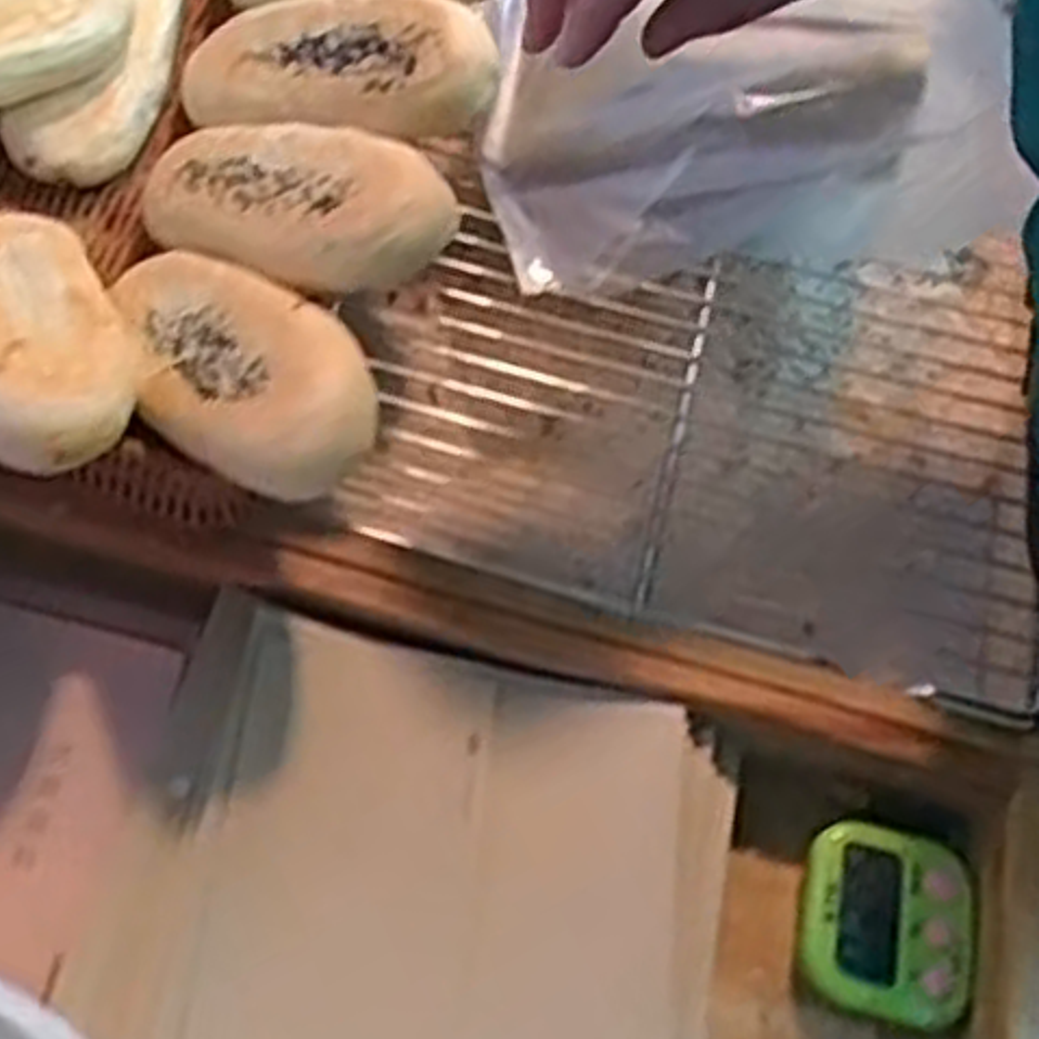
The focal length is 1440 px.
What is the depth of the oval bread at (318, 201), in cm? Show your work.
Edge pixels: (158, 160), (452, 240)
Real size ≈ 11.5 cm
Apparent size = sqrt((452 - 158)^2 + (240 - 160)^2) = 305 px
Depth = focal length * real size / apparent size = 1440 * 11.5 / 305 = 54.3 cm
